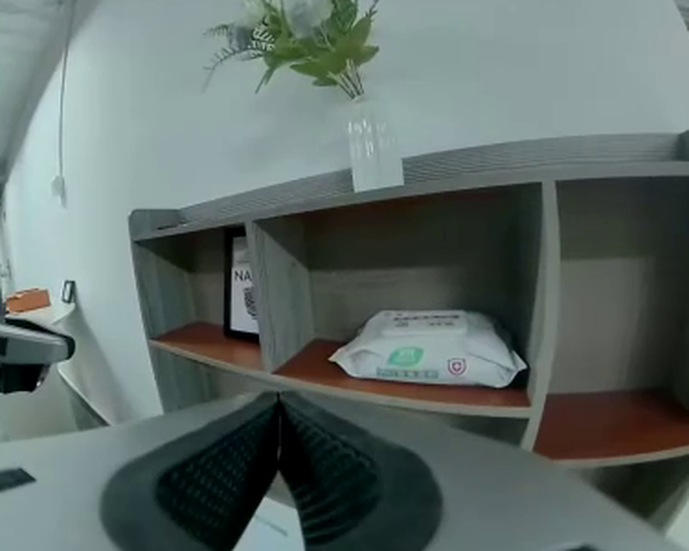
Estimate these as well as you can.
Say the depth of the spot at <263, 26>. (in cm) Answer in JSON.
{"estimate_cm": 22.5}
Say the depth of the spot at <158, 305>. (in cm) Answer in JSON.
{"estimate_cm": 49.0}
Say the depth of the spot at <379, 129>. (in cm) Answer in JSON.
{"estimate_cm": 31.6}
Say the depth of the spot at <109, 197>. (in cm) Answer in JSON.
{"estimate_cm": 67.5}
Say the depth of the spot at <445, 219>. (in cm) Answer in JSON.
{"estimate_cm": 37.2}
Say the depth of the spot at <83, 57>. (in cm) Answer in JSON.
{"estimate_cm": 66.2}
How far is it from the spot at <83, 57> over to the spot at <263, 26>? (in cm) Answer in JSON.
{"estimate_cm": 131.9}
